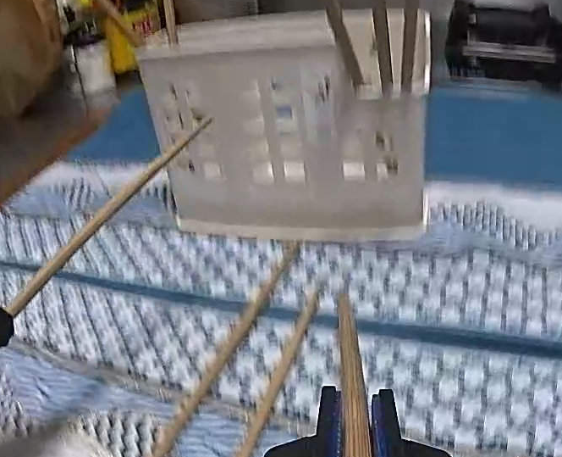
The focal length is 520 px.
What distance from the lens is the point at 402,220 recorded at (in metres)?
0.35

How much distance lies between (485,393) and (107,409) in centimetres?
20.7

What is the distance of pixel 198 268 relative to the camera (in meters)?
0.36

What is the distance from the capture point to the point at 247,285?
33.9cm

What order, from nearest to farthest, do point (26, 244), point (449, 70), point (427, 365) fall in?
point (427, 365)
point (26, 244)
point (449, 70)

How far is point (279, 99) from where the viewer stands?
0.32 metres

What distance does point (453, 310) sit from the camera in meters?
0.29

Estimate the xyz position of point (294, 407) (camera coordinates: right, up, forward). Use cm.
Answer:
(0.6, -9.1, 25.8)

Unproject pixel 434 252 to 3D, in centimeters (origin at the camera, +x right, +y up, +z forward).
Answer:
(10.2, -1.5, 33.7)

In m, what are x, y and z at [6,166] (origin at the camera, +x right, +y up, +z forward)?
(-0.386, 0.092, 0.656)

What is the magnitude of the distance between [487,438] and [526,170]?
0.859ft

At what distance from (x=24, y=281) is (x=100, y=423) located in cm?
17.4

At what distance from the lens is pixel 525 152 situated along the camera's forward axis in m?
0.42

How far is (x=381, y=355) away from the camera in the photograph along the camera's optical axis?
0.899 feet

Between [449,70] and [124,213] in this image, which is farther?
[449,70]

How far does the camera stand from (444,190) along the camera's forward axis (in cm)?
40.1

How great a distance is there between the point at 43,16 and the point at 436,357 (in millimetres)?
765

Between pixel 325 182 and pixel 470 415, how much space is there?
0.584ft

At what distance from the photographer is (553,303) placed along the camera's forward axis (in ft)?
0.91

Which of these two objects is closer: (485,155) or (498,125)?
(485,155)

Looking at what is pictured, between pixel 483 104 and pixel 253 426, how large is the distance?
0.40m

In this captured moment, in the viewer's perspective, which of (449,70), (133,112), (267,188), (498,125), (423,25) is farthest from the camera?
(449,70)

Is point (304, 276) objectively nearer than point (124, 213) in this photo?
Yes
